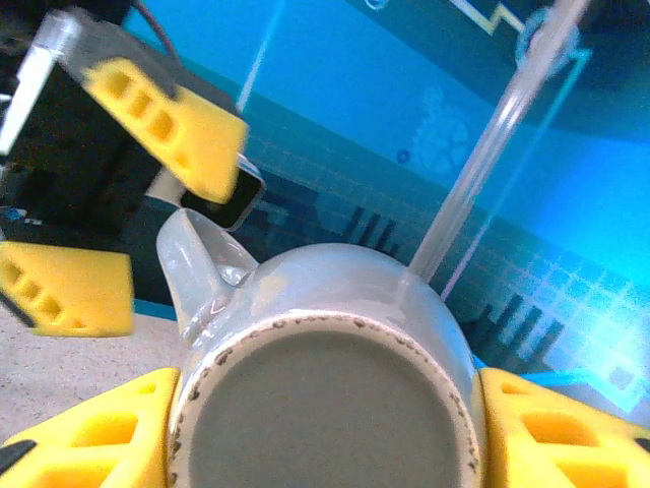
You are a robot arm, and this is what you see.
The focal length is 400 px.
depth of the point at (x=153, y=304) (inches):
28.1
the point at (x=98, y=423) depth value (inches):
2.8
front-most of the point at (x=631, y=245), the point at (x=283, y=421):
point at (x=283, y=421)
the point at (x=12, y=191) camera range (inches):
7.2
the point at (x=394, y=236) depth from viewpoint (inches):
33.8
